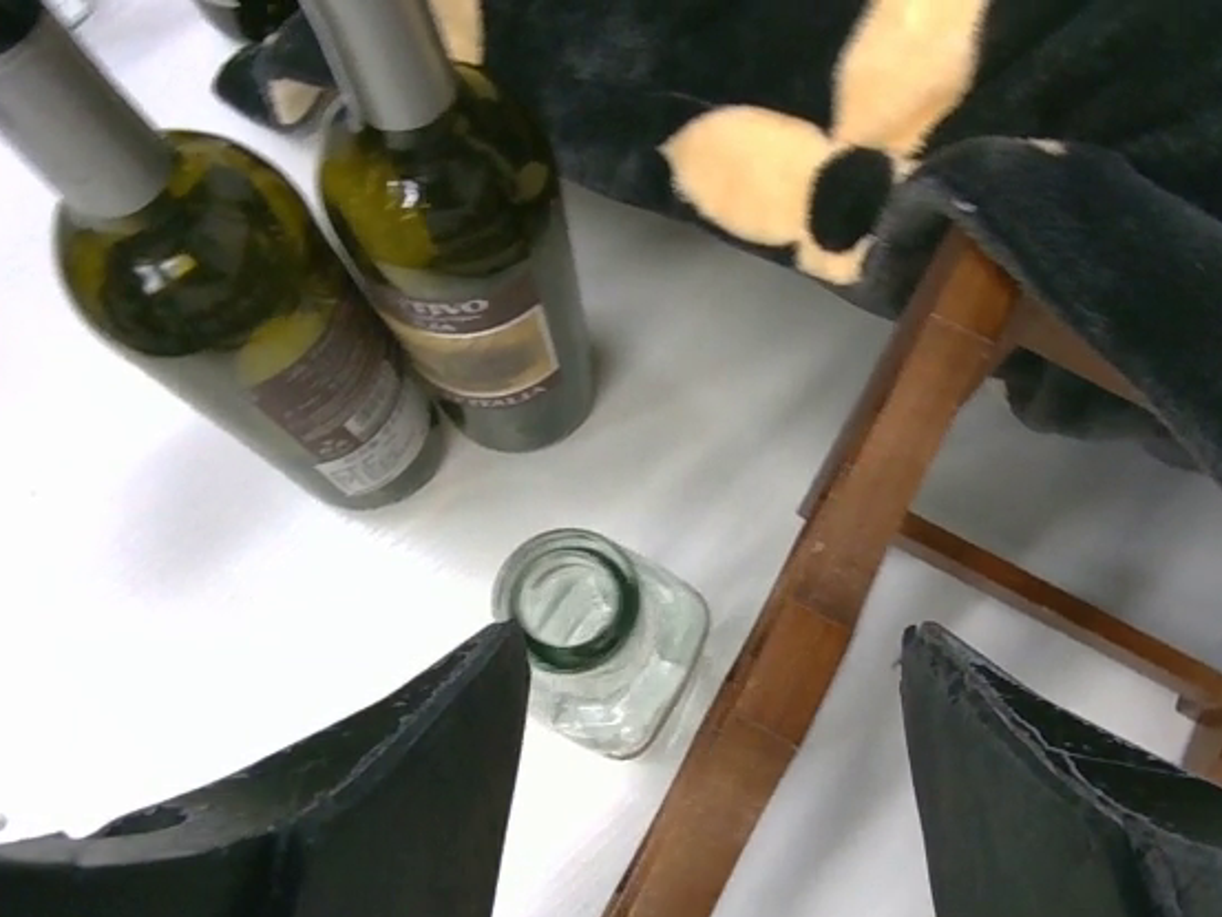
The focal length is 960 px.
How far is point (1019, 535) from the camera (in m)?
0.471
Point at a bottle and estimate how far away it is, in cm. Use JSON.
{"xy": [208, 286], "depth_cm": 26.8}
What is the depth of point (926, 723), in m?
0.129
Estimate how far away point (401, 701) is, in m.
0.112
